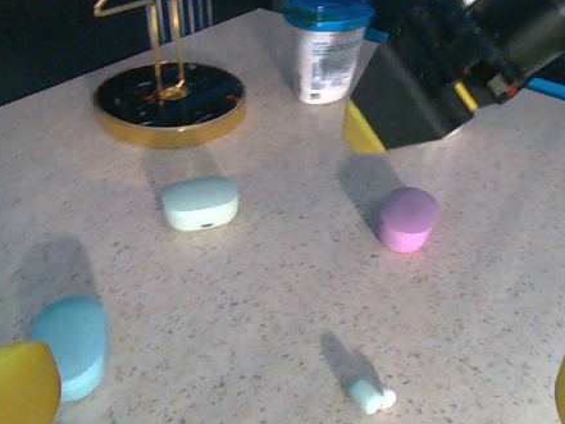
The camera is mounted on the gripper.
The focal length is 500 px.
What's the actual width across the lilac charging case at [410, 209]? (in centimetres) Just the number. 3.9
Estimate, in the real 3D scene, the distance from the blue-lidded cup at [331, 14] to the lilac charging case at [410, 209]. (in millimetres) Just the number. 226
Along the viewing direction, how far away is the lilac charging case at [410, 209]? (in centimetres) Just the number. 38.0
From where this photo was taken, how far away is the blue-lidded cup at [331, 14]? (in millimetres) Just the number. 494
